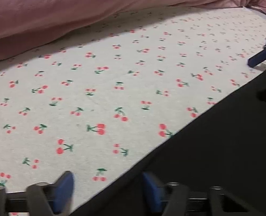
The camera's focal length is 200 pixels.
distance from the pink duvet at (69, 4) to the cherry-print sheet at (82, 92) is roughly 137 millimeters
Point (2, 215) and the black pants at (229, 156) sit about 180 millimeters from each other.
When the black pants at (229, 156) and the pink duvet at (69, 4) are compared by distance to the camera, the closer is the black pants.
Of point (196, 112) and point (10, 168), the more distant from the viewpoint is point (196, 112).
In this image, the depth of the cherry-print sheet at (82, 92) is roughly 209 millimeters.
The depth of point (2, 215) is 58 millimeters.
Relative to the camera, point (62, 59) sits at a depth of 249 millimeters.
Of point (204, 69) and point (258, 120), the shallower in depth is point (258, 120).
